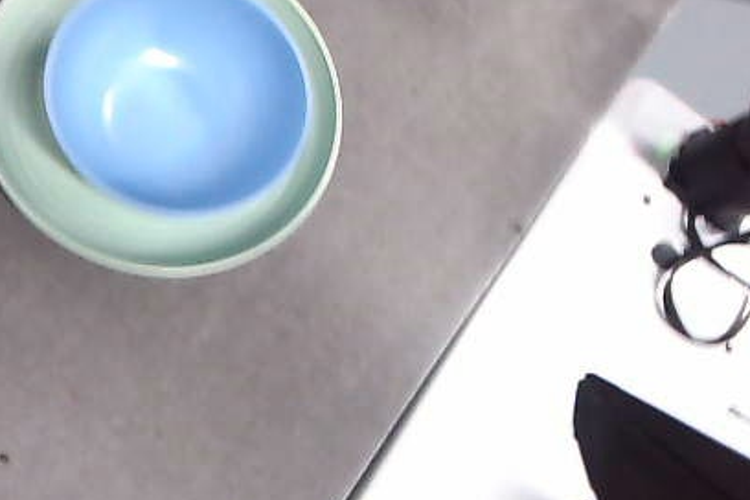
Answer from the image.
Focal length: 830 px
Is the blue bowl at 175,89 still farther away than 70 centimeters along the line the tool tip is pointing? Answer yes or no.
No
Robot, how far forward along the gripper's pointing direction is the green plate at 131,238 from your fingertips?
31.1 centimeters along the approach axis.
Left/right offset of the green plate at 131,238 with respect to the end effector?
For the green plate at 131,238: 7.6 centimeters left.
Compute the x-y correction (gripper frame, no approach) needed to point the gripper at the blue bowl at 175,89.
Shift 5.6 centimeters left and 3.8 centimeters down.
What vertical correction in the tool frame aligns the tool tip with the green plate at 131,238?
Move the gripper 10.6 centimeters down.
